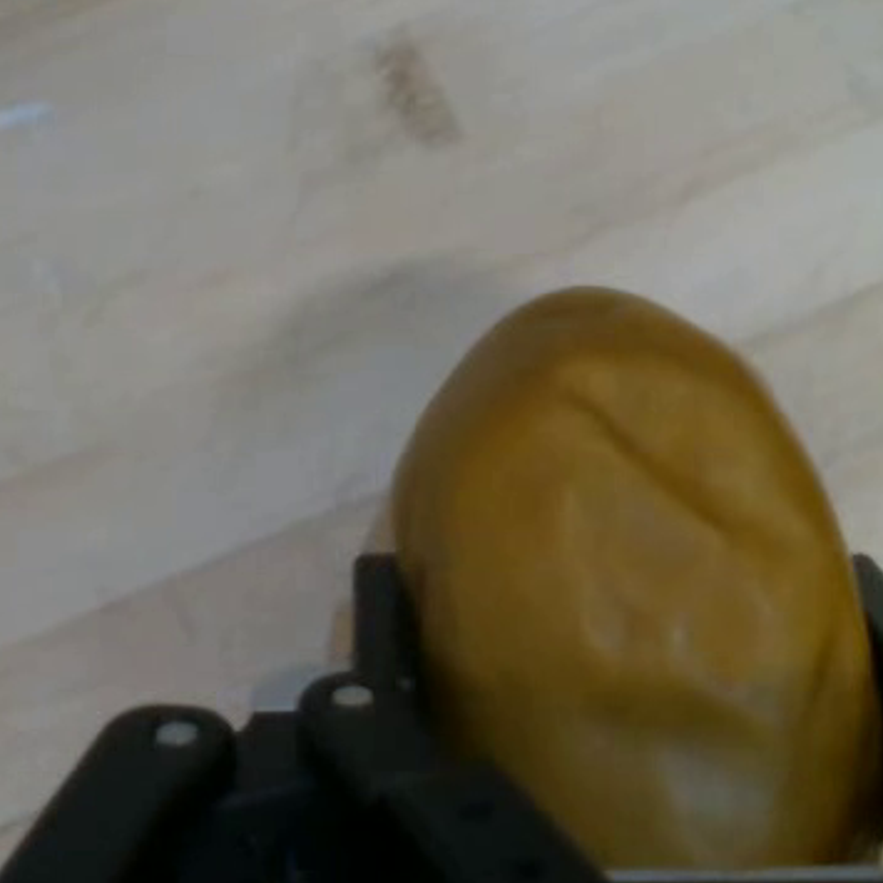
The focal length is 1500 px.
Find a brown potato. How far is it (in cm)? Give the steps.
Pixel: (620, 545)
Edge pixels: (423, 641), (843, 544)
Span in pixels = √((843 - 423)² + (641 - 544)²) = 431 px
Physical span ≈ 4.6 cm
Distance from the camera = focal length × physical span / span in pixels = 1500 × 4.6 / 431 = 16.0 cm
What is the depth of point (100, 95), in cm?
25.9
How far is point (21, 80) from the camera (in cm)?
26.0
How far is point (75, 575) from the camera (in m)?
0.234
